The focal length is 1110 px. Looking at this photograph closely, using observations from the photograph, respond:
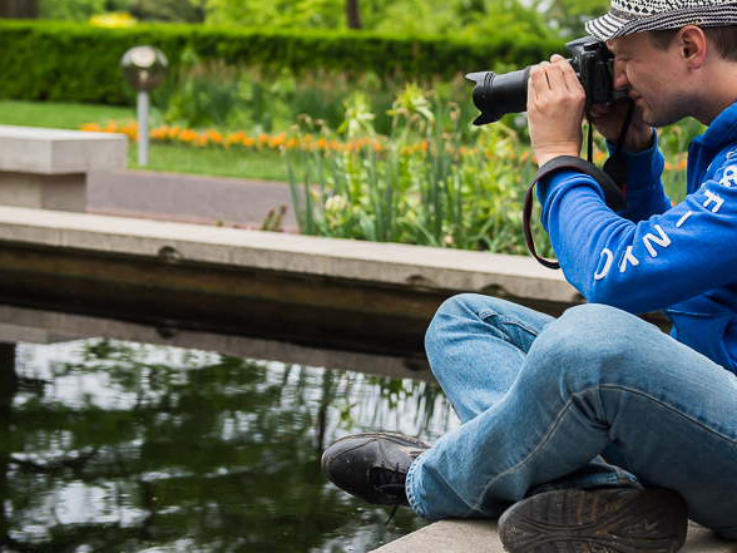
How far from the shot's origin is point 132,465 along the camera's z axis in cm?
292

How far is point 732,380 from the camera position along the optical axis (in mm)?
1657

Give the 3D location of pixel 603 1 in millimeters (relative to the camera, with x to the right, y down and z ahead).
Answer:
(4749, -5548, 21968)

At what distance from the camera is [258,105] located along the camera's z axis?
458 inches

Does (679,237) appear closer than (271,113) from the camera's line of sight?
Yes

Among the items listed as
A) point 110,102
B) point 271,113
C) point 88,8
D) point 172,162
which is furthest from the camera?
point 88,8

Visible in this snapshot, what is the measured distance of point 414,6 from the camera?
30.9 metres

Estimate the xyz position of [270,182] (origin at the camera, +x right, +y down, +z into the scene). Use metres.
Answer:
(-0.76, -0.73, 8.62)

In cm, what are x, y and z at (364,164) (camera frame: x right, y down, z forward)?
(-2, -53, 520)

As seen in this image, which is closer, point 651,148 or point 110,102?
point 651,148

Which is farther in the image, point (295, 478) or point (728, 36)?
point (295, 478)

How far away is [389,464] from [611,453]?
1.57ft

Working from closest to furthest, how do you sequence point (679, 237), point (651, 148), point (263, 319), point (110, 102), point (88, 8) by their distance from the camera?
point (679, 237), point (651, 148), point (263, 319), point (110, 102), point (88, 8)

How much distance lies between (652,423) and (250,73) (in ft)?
41.2

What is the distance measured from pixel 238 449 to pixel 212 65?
12.0 m

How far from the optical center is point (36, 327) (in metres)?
4.42

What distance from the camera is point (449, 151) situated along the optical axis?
509cm

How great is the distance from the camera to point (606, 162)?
7.04 ft

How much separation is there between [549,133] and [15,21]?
56.1 feet

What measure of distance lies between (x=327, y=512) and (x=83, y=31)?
1544 centimetres

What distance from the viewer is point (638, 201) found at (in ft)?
7.21

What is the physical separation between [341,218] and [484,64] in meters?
9.34

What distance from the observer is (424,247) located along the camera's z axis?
14.5ft
